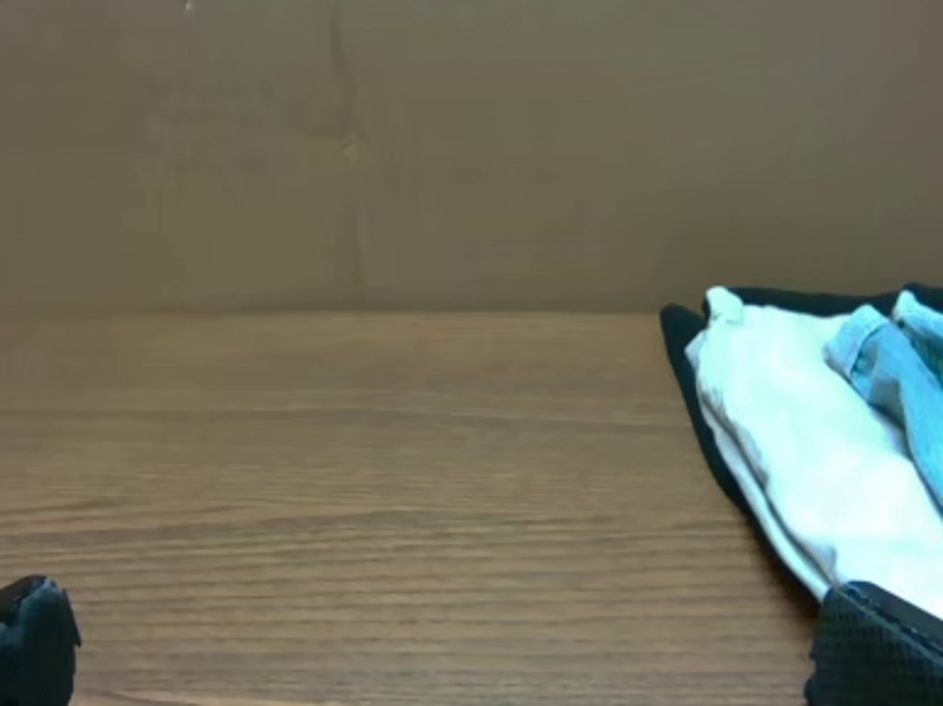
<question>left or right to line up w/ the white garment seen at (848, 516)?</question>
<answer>Right.</answer>
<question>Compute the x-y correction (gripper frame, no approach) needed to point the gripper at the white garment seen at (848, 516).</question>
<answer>Right: 168 millimetres, then down: 136 millimetres.</answer>
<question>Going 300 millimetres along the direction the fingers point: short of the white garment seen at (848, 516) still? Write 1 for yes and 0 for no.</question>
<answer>0</answer>
